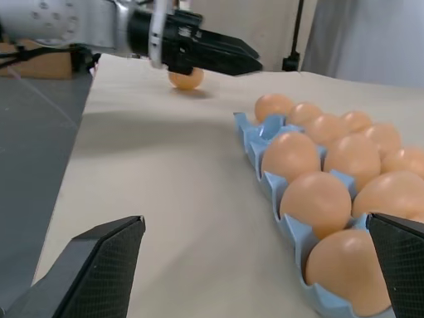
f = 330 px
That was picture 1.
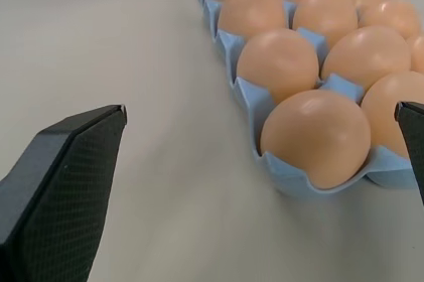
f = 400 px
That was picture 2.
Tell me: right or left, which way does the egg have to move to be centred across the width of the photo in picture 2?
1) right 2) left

2

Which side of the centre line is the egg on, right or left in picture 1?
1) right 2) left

1

